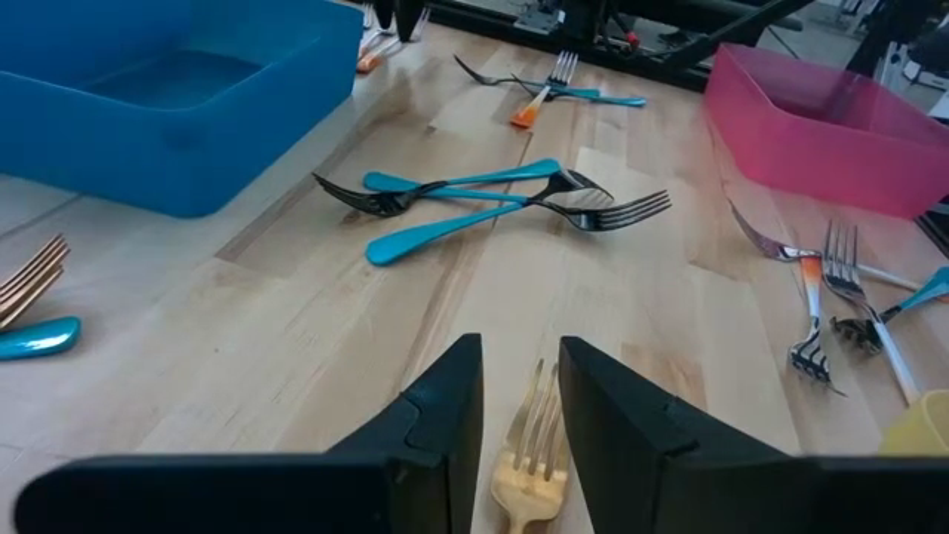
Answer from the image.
<question>what side of the blue bin near 163,91 is the gripper on, horizontally speaking, in this image?</question>
<answer>right</answer>
<question>Measured from the gold fork near 531,467, is the teal fork handle near 393,245 up or down in the camera frame?</question>
<answer>up</answer>
<question>I'm trying to figure out the layout here. Is the gold fork near 531,467 on the left or the right of the blue bin near 163,91 in the photo?</question>
<answer>right</answer>
<question>which direction does the teal fork handle near 393,245 need to be dragged to reach the blue bin near 163,91, right or left?</question>
<answer>left</answer>
